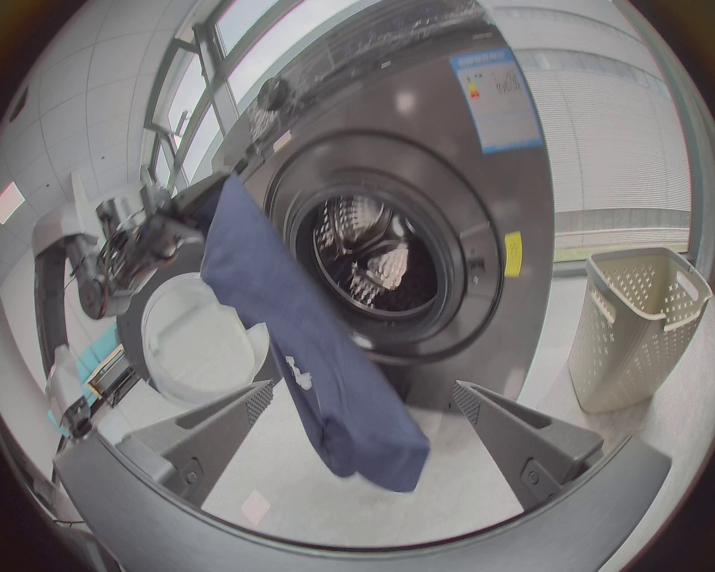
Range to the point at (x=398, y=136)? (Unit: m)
Roughly 0.19m
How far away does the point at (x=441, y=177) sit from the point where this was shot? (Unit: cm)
Roughly 19cm
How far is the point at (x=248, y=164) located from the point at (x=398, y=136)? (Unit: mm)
Roughly 286mm
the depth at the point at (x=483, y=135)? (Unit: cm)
Roughly 14cm
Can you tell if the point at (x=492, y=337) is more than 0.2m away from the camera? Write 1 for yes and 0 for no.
1
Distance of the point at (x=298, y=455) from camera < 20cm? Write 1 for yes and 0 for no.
0
